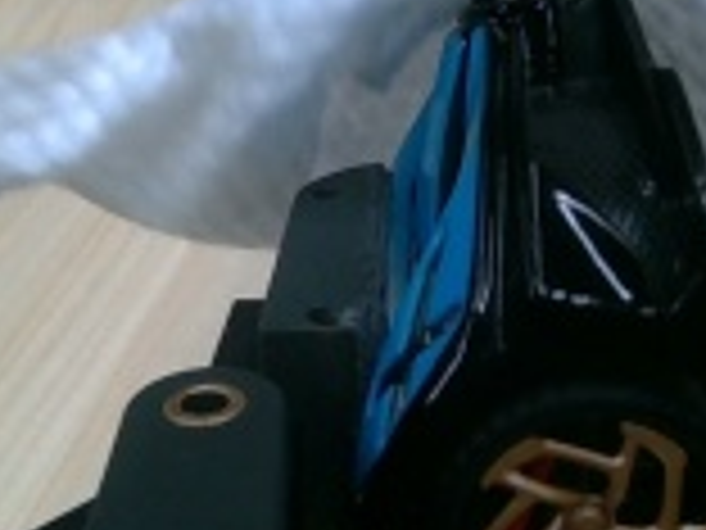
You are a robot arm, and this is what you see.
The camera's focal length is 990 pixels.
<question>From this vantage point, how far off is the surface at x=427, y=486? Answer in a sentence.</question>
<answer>The camera is 7 cm from the surface at x=427, y=486.</answer>
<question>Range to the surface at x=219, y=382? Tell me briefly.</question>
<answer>Roughly 7 cm from the viewpoint.</answer>
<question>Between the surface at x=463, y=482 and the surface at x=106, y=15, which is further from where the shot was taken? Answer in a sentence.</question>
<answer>That would be the surface at x=106, y=15.</answer>
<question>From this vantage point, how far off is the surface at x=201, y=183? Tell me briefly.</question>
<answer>Depth: 12 cm.</answer>
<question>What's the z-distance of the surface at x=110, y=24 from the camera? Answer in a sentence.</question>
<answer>The camera is 30 cm from the surface at x=110, y=24.</answer>
